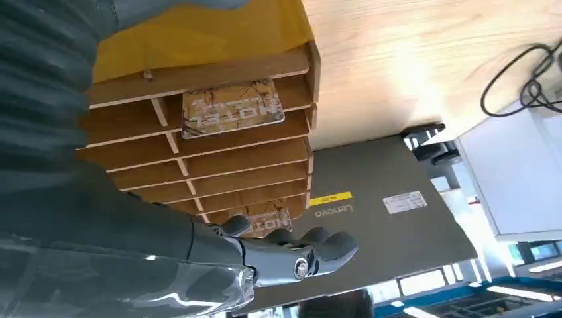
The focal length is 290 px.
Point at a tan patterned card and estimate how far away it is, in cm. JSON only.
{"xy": [232, 108], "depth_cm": 16.2}
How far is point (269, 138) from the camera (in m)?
0.218
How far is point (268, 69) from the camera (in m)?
0.178
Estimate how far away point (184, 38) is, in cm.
16.9
